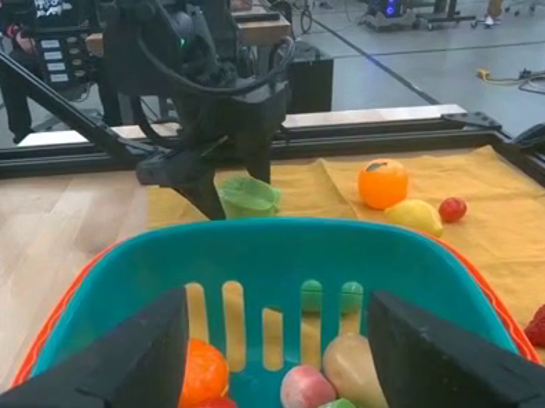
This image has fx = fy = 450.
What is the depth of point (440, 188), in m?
0.517
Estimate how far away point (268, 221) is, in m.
0.284
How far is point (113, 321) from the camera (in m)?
0.278
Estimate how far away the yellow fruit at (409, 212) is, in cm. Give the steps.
Real size ~ 4.7 cm
Edges: (391, 207), (441, 222)
Apparent size = sqrt((441 - 391)**2 + (222 - 207)**2) = 52 px
Distance = focal length * real size / apparent size = 450 * 4.7 / 52 = 40.7 cm
